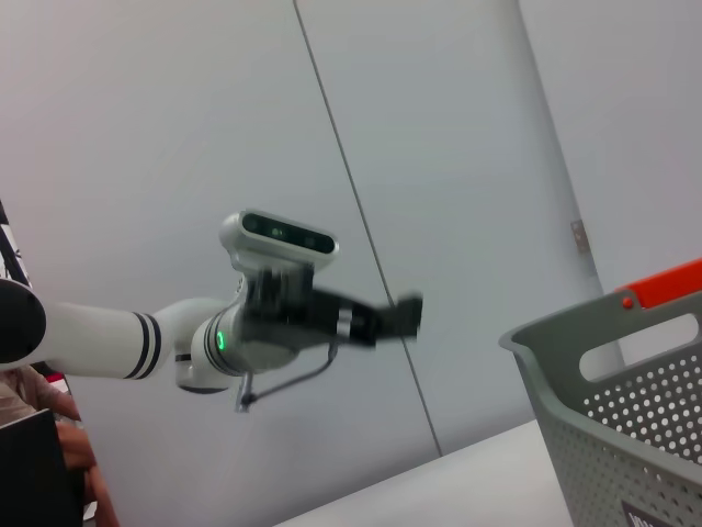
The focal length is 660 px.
The z-distance from the camera to the surface at (439, 258) is 84.6 cm.
The depth of the surface at (223, 441) is 81.5 cm.
The surface at (362, 447) has a depth from the camera of 84.4 cm.
Measured from the camera, the surface at (264, 146) is 79.8 cm away.
The estimated depth of the surface at (666, 327) from the camera is 81.6 cm.
The distance between the lens and the surface at (97, 146) is 77.5 cm.
The picture puts the surface at (400, 112) at a depth of 81.7 cm.
